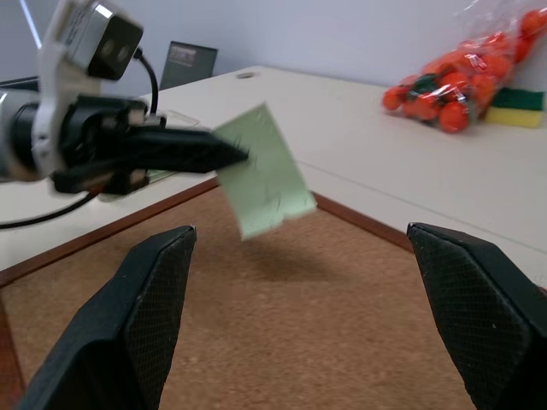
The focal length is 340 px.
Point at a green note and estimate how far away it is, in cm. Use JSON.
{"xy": [263, 170], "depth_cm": 22.8}
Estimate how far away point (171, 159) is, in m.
0.220
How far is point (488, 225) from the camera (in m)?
0.296
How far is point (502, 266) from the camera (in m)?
0.068
